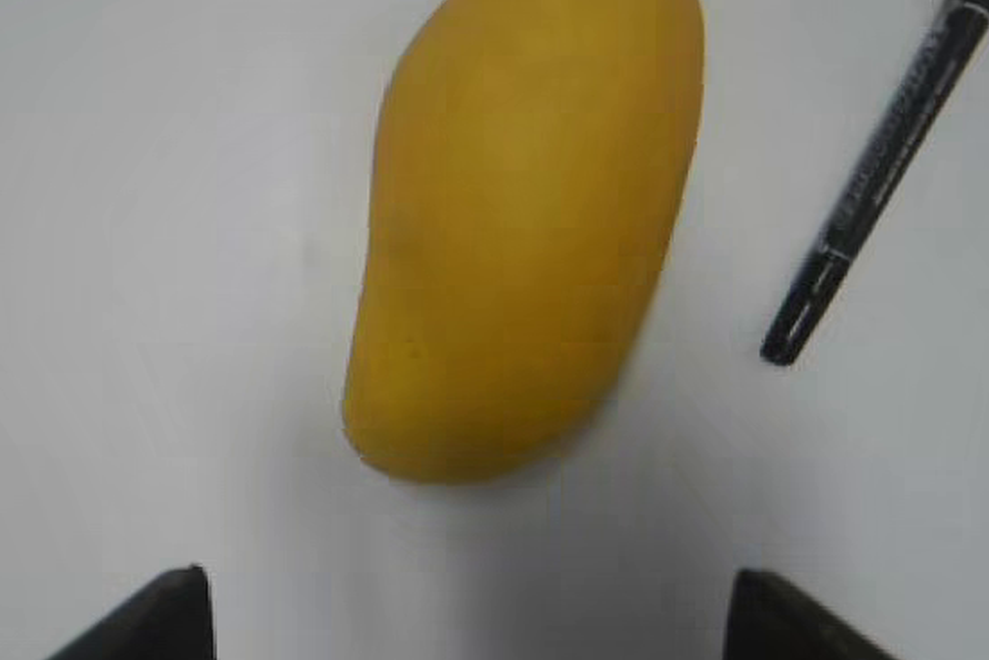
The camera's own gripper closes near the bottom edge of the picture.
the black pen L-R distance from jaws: 9.5 cm to the right
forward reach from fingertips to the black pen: 10.9 cm
